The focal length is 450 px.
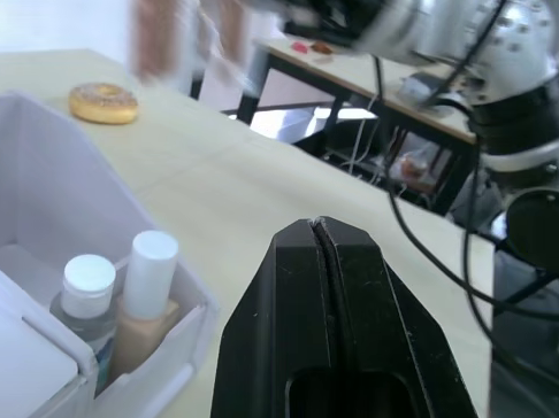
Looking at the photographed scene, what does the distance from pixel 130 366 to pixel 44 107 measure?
0.565 feet

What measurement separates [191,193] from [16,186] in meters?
0.222

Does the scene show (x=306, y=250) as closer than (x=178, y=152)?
Yes

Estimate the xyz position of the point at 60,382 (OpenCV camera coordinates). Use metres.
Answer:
(-0.077, 0.061, 0.157)

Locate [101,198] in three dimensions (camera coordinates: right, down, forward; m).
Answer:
(-0.114, -0.007, 0.286)

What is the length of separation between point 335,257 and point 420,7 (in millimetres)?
237

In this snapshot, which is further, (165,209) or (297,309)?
(165,209)

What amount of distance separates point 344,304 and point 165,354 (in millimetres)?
216

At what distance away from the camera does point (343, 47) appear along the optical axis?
0.278 m

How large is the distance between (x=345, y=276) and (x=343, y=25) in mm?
232

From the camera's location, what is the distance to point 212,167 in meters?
0.586

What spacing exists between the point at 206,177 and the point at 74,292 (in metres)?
0.362

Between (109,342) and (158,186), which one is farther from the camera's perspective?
(158,186)

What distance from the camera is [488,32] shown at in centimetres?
26.8

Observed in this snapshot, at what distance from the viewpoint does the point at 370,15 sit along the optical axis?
0.260 meters

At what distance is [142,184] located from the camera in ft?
1.642

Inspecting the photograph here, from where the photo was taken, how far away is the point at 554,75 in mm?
288

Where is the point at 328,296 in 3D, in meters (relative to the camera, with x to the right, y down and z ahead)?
(0.007, 0.013, 0.068)

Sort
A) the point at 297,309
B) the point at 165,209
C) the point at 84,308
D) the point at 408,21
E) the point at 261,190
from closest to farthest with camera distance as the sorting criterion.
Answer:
the point at 297,309 → the point at 84,308 → the point at 408,21 → the point at 165,209 → the point at 261,190

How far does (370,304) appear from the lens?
0.066 m

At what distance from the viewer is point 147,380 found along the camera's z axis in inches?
9.79

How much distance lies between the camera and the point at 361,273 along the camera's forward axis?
0.232 feet

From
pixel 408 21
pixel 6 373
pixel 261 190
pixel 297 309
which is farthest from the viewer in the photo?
pixel 261 190
